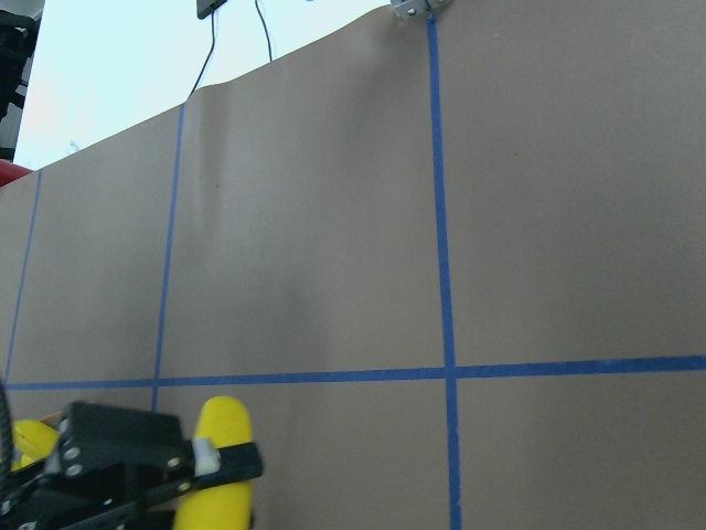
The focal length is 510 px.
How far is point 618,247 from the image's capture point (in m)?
0.391

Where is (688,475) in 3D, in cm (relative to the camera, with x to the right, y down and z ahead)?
(22.4, 14.1, 33.7)

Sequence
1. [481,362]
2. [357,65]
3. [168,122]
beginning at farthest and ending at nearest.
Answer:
[168,122] → [357,65] → [481,362]

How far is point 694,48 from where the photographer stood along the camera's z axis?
0.391 meters

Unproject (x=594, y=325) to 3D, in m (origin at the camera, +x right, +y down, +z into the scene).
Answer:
(0.184, 0.047, 0.388)

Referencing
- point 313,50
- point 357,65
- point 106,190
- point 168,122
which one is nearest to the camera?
point 357,65

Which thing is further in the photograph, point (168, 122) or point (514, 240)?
point (168, 122)

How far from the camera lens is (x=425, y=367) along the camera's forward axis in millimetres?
455

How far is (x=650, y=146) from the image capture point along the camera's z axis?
1.291 ft

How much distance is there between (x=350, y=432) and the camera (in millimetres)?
482

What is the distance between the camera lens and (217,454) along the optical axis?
0.282m

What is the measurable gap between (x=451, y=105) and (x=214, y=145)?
1.118 feet

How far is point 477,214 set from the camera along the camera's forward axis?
0.460m

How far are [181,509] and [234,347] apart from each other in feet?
1.068

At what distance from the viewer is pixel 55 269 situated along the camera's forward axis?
0.847 m

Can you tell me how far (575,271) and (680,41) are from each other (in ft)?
0.648

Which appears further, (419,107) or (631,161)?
(419,107)

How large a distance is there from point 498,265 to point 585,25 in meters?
0.223

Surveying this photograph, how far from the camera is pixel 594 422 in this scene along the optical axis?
37.4 centimetres

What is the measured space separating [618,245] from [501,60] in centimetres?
20.8

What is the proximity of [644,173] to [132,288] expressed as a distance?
637 mm

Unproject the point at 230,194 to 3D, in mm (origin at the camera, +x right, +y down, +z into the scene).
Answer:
(-157, -87, 649)

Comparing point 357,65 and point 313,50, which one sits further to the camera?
point 313,50
